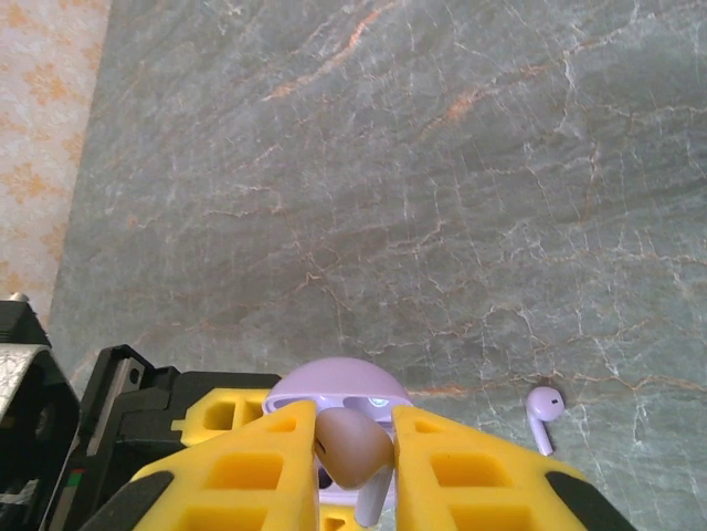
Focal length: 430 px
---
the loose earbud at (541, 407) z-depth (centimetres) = 20
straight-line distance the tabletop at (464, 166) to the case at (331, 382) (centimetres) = 19
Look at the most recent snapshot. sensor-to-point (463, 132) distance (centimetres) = 26
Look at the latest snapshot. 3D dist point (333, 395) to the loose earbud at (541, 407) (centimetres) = 14
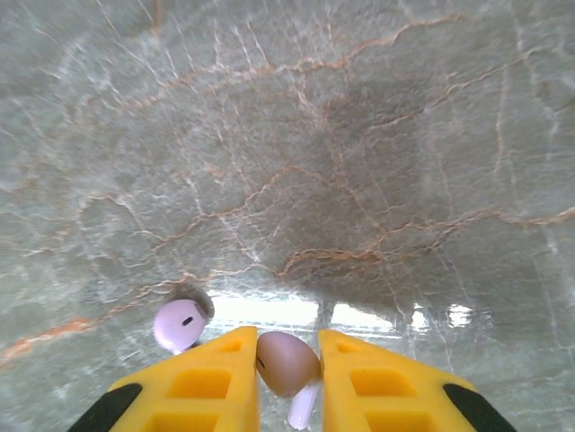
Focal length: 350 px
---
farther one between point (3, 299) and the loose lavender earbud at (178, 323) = point (3, 299)
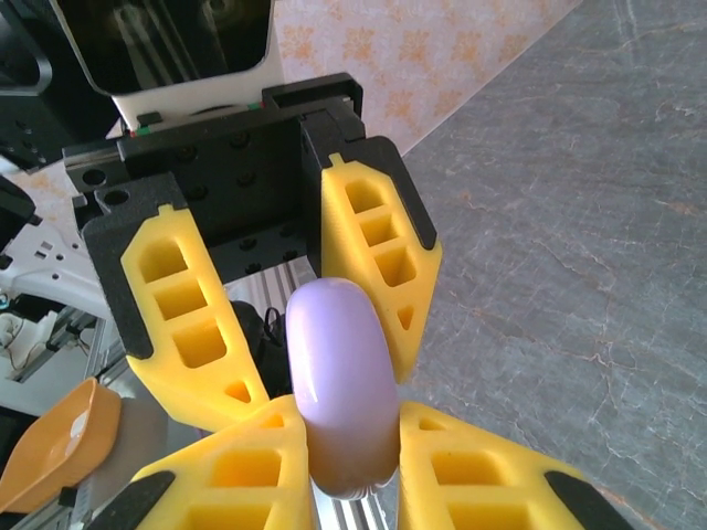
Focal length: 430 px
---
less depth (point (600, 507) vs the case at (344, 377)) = point (600, 507)
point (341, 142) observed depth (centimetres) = 13
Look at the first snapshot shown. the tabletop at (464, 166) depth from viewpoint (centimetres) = 26
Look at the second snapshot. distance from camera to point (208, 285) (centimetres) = 12
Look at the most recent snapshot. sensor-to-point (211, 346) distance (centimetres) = 11
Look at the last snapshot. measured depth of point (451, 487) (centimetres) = 6
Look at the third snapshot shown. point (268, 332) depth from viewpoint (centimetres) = 53
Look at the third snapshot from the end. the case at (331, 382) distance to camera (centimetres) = 10
